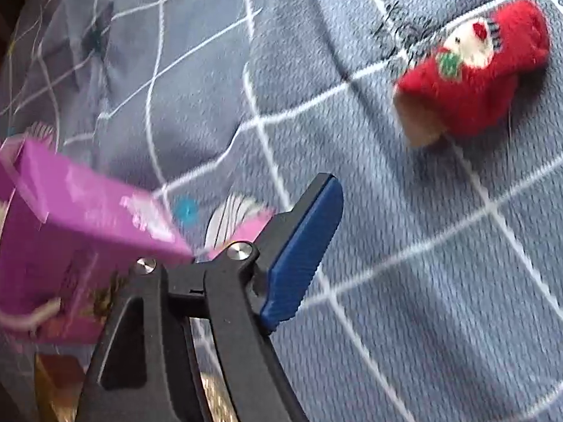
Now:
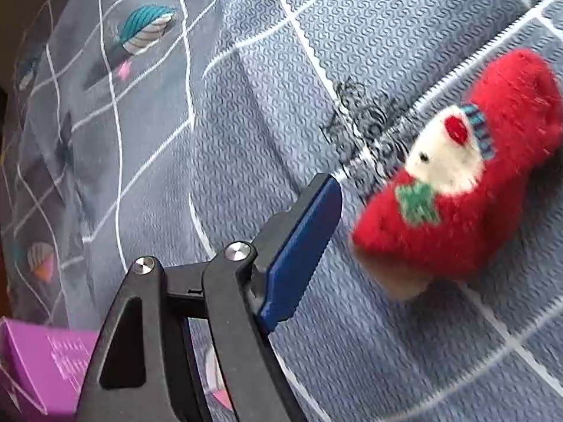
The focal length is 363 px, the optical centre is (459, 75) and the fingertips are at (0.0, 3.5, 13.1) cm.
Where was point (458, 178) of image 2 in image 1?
[477, 58]
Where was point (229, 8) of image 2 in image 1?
out of view
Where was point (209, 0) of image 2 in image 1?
out of view
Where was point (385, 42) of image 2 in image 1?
out of view
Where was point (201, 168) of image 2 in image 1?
[260, 49]
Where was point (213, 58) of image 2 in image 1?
out of view
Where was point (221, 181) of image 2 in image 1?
[275, 61]
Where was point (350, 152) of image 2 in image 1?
[390, 51]
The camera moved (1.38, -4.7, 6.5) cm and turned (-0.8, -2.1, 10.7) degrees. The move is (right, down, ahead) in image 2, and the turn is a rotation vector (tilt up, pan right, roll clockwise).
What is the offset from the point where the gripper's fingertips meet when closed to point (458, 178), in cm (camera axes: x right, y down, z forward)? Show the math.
In image 1: (477, 58)
Lens distortion: small
Corrected for the turn = (477, 58) rotated by (0.8, 2.1, -10.7) degrees = (486, 49)
Parallax in y = 49 − 178 = -129 px
Pixels from centre = 49 − 75 = -26 px
Depth = (focal length × move down − pixels from centre × move ahead) / parallax = (363 × (-4.7) − (-26) × 6.5) / (-129) = (-1706.1 − (-169)) / (-129) = -1537.1 / (-129) = 11.9 cm
Right of the camera = (x − centre x) × depth / focal length = (458 − 459) × 11.9 / 363 = 0.0 cm
Down from the camera = (y − centre y) × depth / focal length = (178 − 75) × 11.9 / 363 = 3.4 cm
Offset = (right, down, depth) − fingertips = (0.0, 3.4, 11.9) − (0.0, 3.5, 13.1) = (0.0, -0.1, -1.2) cm
Would closing now pinch that exact spot? yes
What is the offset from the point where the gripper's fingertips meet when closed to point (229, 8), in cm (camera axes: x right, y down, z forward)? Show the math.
In image 1: out of view, so can't triangulate
Depth ≈ 19.9 cm
Right of the camera ≈ -15.0 cm
Down from the camera ≈ -4.4 cm
Offset = (right, down, depth) − fingertips = (-15.0, -4.4, 19.9) − (0.0, 3.5, 13.1) = (-15.0, -7.9, 6.8) cm
Would closing now pinch that exact spot? no
